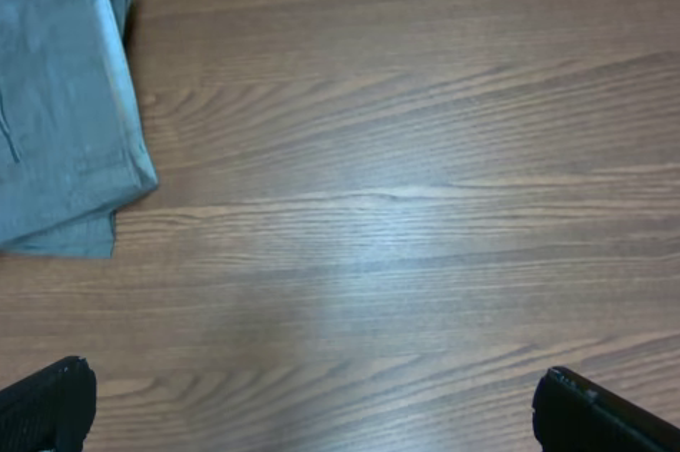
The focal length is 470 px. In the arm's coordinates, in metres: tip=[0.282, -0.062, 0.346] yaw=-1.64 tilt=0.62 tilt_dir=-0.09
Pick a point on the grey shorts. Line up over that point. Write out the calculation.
Grey shorts: pixel (3, 155)
Spot straight below the gripper: (311, 315)
Error right in the image ~ -0.269 m
Error up in the image ~ 0.137 m
Image right, in the arm's axes = (cos(yaw), sin(yaw)) = (cos(-1.64), sin(-1.64)) = (-0.069, -0.998)
Image up, in the arm's axes = (-sin(yaw), cos(yaw)) = (0.998, -0.069)
Move = error right * image right + error up * image up = -0.269 * (-0.069, -0.998) + 0.137 * (0.998, -0.069) = (0.155, 0.259) m
Goal = tip + move = (0.282, -0.062) + (0.155, 0.259) = (0.437, 0.197) m
Distance to move = sqrt(0.155**2 + 0.259**2) = 0.302 m
Lined up to begin with (within 0.02 m)? 0.302 >= 0.02, so no
